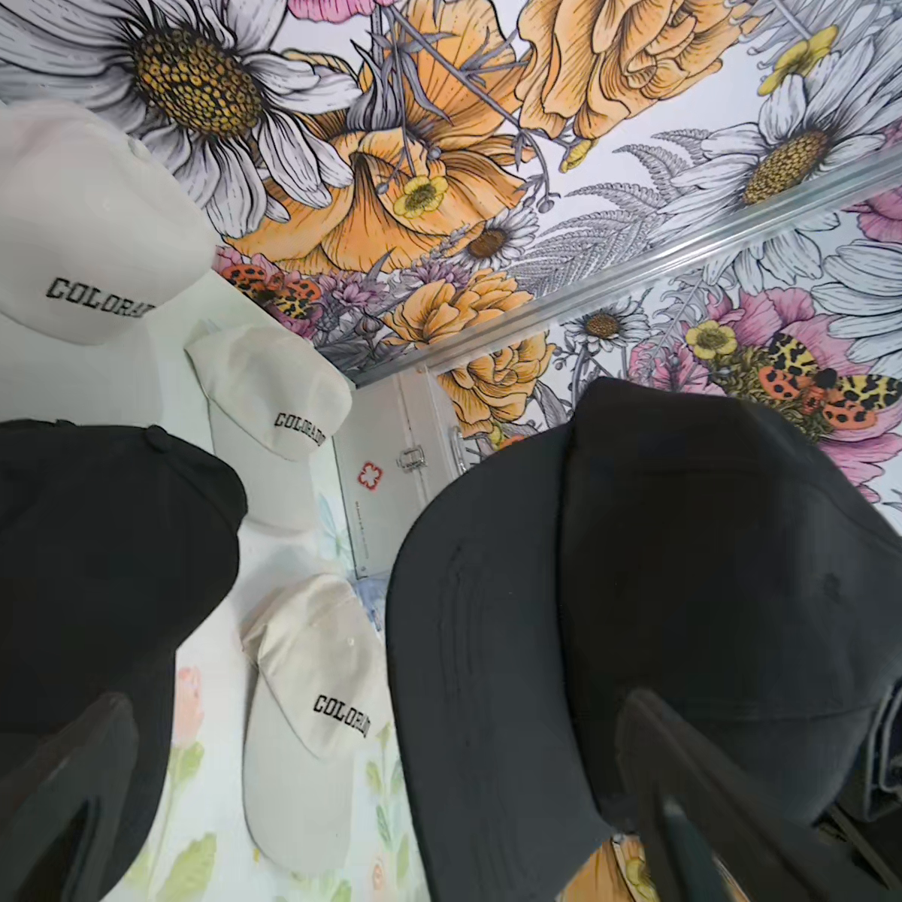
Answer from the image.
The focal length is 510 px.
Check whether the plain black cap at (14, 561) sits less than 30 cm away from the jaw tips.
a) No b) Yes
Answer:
b) Yes
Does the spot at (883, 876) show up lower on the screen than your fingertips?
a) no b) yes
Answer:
b) yes
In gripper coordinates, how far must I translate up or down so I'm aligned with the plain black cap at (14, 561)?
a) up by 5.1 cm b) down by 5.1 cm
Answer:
b) down by 5.1 cm
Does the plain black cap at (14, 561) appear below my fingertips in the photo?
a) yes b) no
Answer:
b) no
